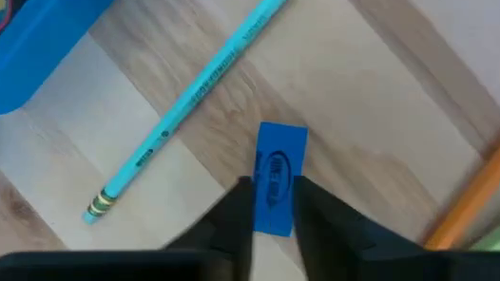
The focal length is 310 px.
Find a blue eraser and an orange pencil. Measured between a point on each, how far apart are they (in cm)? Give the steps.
Blue eraser: at (276, 178), depth ≈ 12.5 cm
Orange pencil: at (494, 171), depth ≈ 11.7 cm
Offset across the image ≈ 8.4 cm
Depth offset = 12.5 - 11.7 = 0.8 cm
Distance = sqrt(offset across the image^2 + depth offset^2) = sqrt(8.4^2 + 0.8^2) = 8.4 cm
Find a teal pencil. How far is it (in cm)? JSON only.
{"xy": [202, 90], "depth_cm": 13.4}
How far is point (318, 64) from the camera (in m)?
0.13
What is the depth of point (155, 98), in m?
0.14
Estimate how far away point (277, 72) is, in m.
0.13
